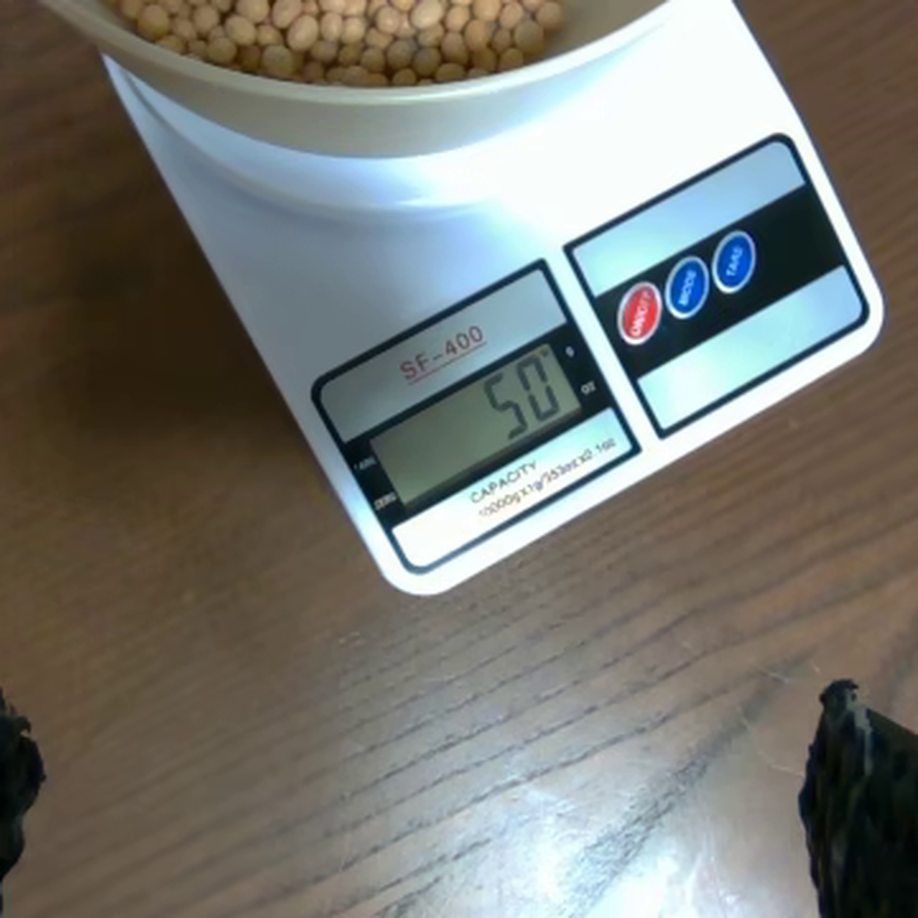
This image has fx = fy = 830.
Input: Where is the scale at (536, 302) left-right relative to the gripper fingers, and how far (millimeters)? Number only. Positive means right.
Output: 29
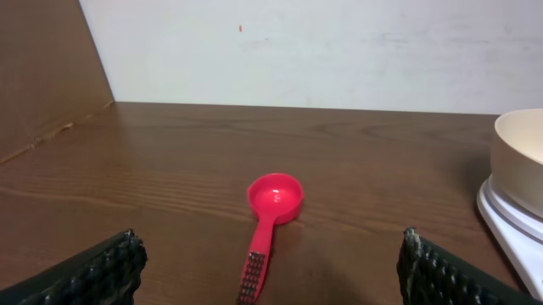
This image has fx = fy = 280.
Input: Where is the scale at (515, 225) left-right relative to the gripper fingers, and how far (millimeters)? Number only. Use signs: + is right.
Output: 241
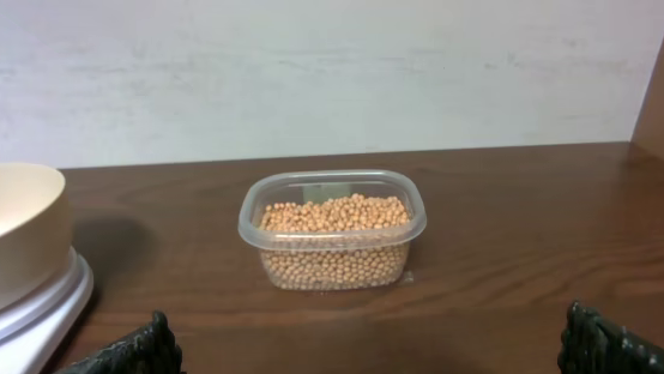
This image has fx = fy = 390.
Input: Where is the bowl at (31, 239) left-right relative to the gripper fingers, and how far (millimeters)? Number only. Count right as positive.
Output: -231
